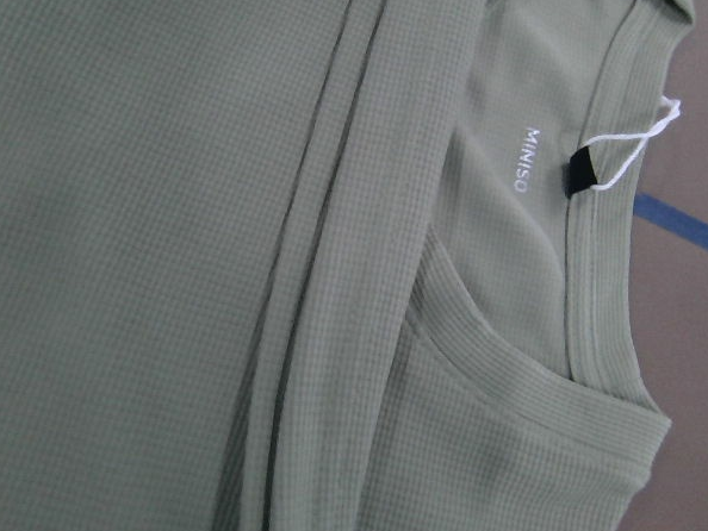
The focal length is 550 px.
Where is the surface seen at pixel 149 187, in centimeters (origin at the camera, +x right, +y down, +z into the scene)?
(-6.0, -2.3, 16.1)

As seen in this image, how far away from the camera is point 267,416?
158 millimetres

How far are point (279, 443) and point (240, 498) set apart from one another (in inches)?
0.70

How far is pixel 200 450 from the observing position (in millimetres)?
152

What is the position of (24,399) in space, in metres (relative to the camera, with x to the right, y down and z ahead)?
(-0.086, 0.035, 0.143)

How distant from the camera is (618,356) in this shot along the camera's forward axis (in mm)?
192

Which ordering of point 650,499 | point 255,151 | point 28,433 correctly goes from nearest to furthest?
1. point 28,433
2. point 255,151
3. point 650,499

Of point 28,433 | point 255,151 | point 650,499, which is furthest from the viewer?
point 650,499

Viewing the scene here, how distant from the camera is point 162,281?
0.519 ft

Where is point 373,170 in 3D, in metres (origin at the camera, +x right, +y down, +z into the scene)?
(0.006, -0.030, 0.177)

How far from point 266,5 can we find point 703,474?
0.222 meters

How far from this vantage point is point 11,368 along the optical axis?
144 millimetres

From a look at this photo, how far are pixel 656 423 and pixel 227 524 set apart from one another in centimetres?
14.4

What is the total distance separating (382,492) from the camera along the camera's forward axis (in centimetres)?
16.4

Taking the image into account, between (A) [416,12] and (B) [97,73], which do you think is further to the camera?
(A) [416,12]

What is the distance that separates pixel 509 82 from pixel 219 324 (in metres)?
0.131

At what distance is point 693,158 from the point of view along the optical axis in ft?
0.714

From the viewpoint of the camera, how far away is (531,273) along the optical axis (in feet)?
0.612

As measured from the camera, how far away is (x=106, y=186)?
0.157 metres

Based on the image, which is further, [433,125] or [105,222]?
[433,125]

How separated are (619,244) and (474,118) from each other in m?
0.069
